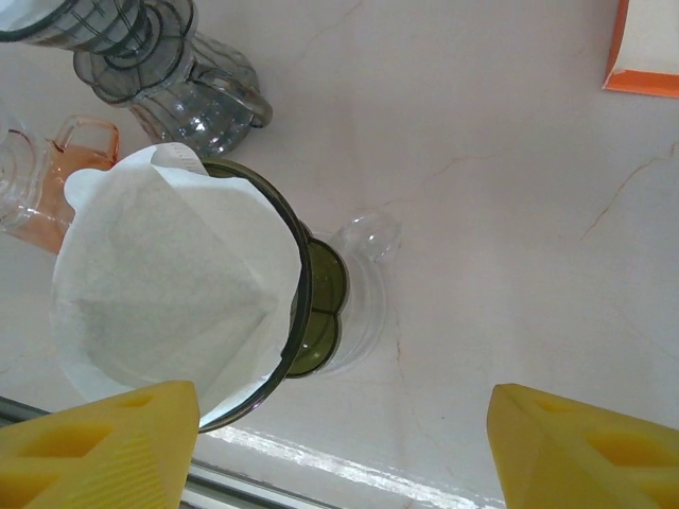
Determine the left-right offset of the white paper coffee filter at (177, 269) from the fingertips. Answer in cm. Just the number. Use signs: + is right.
-7.7
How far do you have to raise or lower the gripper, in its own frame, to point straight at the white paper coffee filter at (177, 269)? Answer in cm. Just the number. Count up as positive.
-2.2
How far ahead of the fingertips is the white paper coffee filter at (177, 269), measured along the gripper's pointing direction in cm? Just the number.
10.1
